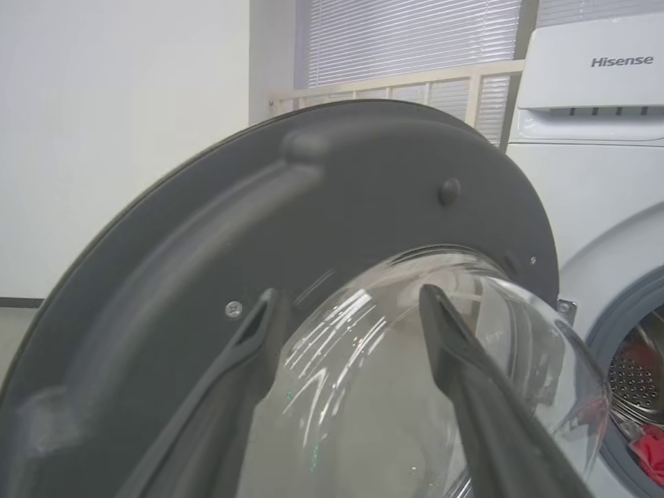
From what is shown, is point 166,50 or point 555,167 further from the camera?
point 166,50

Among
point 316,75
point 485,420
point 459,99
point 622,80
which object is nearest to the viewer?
point 485,420

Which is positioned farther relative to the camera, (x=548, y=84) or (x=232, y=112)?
(x=232, y=112)

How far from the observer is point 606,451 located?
1.226 ft

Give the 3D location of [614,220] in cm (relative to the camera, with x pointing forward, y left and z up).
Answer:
(34.3, -30.7, 3.2)

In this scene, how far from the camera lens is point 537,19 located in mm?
1166

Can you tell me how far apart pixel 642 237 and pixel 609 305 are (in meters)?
0.084

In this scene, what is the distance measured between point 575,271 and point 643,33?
257mm

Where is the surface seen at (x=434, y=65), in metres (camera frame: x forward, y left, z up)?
(1.423, -0.434, 0.775)

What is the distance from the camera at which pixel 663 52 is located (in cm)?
30.3

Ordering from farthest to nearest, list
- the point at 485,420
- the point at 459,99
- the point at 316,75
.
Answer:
the point at 316,75 > the point at 459,99 > the point at 485,420

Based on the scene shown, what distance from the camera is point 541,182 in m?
0.383

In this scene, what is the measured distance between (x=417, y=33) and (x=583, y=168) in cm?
138.8

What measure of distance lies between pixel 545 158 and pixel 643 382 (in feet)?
1.928

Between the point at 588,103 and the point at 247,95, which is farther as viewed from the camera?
the point at 247,95

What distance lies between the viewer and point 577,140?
353 mm

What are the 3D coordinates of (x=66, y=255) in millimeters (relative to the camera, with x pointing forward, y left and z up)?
(1452, 1113, -29)

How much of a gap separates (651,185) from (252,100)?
152.2 centimetres

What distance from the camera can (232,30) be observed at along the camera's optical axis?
4.715 feet

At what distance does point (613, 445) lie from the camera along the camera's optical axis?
370 mm

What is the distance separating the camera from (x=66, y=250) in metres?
1.470

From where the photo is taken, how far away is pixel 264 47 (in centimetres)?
160.3

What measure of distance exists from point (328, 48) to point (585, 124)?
5.528 ft
